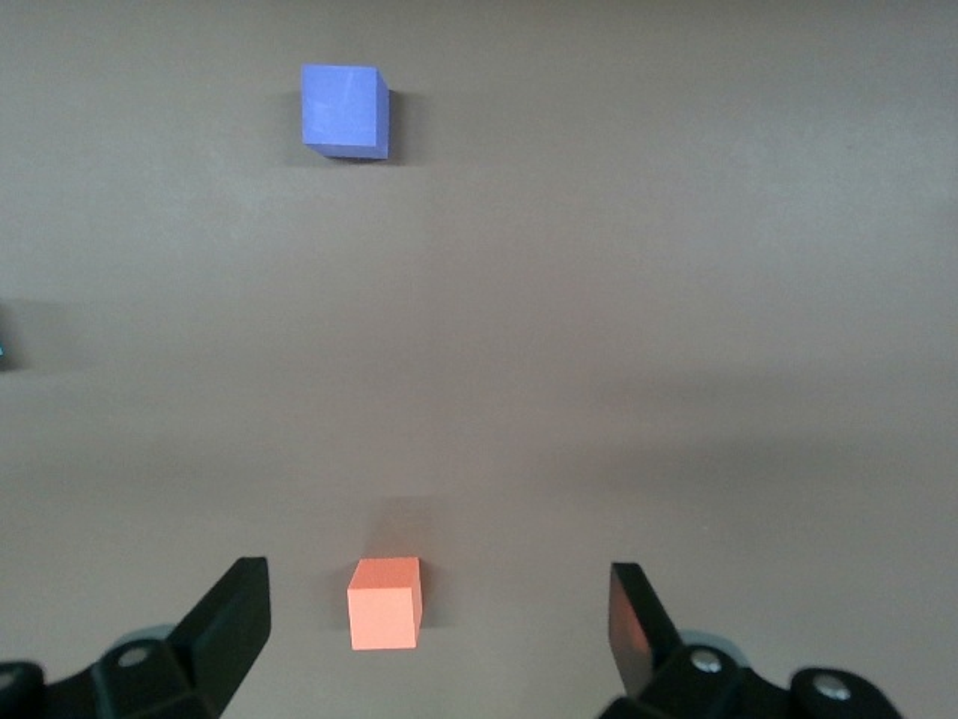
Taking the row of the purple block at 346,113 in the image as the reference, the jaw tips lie below it.
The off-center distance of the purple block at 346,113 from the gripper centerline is 9.5 cm to the left.
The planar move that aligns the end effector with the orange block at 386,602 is 7.5 cm to the left and 20.7 cm down.
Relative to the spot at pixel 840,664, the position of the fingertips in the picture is higher.
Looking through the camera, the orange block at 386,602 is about 53.8 cm away.
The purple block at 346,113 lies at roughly 45.9 cm from the camera.
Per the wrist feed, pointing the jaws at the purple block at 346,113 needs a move up.
